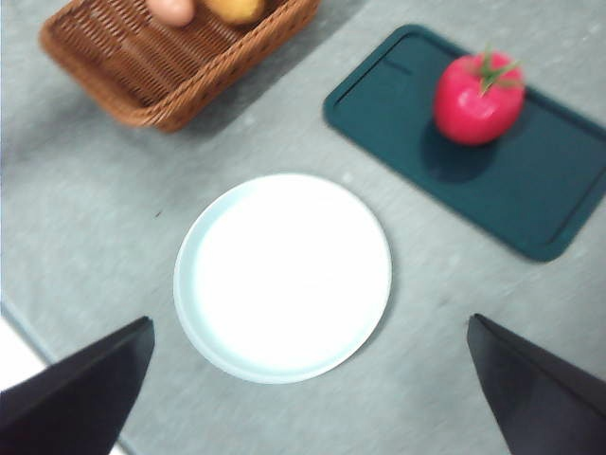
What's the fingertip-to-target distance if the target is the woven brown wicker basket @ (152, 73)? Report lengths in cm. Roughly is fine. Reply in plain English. 44 cm in a straight line.
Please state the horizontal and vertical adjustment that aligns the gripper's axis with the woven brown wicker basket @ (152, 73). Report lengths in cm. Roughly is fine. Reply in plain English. The gripper should go 17 cm left and 6 cm up.
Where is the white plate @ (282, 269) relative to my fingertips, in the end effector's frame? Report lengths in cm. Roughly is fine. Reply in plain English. In the end effector's own frame, reaching the white plate @ (282, 269) takes a move of 3 cm left, 10 cm down and 24 cm forward.
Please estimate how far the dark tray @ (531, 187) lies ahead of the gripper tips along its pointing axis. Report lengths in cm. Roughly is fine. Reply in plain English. The dark tray: 28 cm.
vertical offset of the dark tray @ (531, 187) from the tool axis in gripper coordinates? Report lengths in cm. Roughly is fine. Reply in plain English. The up/down offset of the dark tray @ (531, 187) from the tool axis, in gripper coordinates, is 4 cm down.
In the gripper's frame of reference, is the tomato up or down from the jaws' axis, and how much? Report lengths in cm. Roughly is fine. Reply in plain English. 4 cm up relative to the gripper axis.
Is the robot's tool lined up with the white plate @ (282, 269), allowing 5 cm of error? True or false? False
